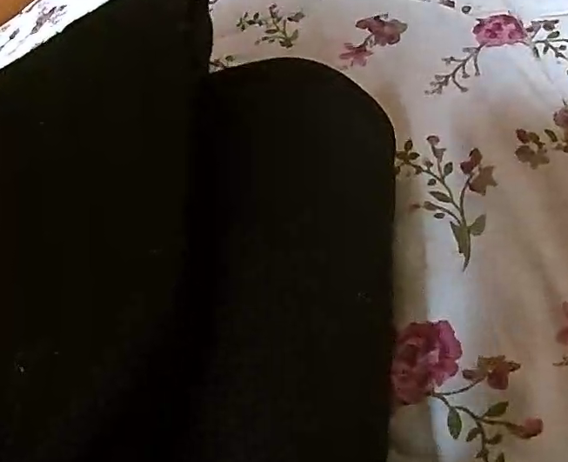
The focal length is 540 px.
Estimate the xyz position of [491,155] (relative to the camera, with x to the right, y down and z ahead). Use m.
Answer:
(0.058, -0.021, 0.139)

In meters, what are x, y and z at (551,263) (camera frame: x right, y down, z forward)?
(0.064, 0.005, 0.115)

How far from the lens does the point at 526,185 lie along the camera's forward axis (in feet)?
0.425

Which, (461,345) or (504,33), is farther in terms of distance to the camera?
(504,33)

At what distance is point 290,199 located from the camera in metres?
0.123

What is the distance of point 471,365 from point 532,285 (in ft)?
0.078

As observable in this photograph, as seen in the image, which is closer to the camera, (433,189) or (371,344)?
(371,344)

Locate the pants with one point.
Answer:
(93,303)

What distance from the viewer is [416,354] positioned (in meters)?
0.118

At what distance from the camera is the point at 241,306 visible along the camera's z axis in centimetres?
10.8

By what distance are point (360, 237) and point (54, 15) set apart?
360mm

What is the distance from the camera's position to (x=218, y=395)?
0.098m

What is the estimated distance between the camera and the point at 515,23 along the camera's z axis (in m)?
0.161

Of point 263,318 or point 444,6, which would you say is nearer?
point 263,318

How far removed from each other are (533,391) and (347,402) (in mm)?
42

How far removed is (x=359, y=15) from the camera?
19.5 centimetres

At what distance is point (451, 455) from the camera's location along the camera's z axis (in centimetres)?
10.2

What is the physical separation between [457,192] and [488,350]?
44mm
